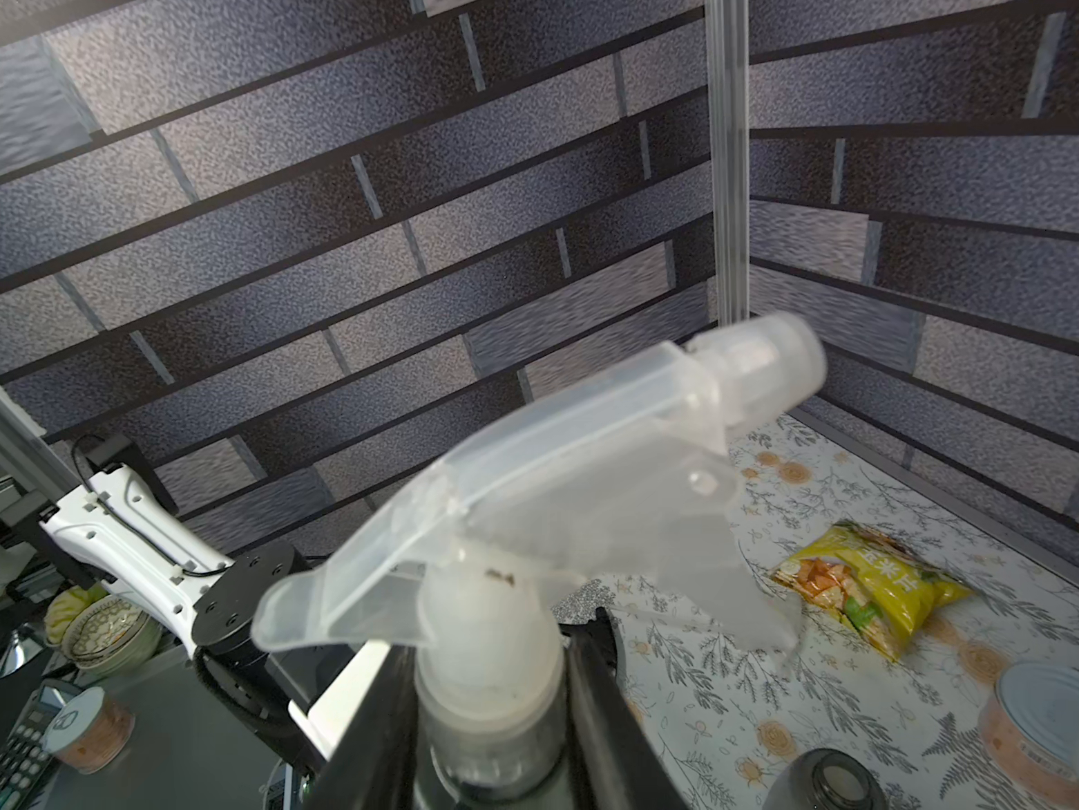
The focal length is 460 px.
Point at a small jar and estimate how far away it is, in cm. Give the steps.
Pixel: (86, 728)
Edge pixels: (62, 709), (117, 755)
Size in the image = sqrt((117 - 62)**2 + (755 - 709)**2) = 72 px
Real size ~ 9.3 cm
Distance = focal length * real size / size in the image = 460 * 9.3 / 72 = 59.4 cm
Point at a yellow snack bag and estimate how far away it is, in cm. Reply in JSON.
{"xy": [872, 591], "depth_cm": 47.4}
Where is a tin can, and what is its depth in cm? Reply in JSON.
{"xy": [1031, 735], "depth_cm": 34.5}
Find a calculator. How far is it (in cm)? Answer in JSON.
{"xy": [16, 752], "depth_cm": 64.6}
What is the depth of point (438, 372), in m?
0.704
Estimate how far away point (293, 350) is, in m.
0.628
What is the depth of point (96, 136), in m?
0.479
